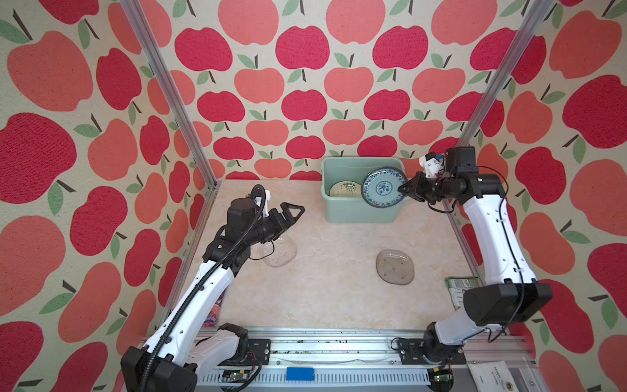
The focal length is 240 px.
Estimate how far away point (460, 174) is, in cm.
56.7
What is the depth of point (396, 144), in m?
1.119
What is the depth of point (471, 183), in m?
0.510
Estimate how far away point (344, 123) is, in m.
1.029
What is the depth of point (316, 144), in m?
1.108
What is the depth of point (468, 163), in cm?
56.8
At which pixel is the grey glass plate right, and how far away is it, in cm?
(394, 266), 94.1 cm
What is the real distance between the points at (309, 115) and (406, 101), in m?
0.395
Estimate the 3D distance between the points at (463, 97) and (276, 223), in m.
0.887
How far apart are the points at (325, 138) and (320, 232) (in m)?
0.425
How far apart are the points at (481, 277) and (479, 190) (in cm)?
65.5
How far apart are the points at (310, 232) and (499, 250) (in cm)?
70.2
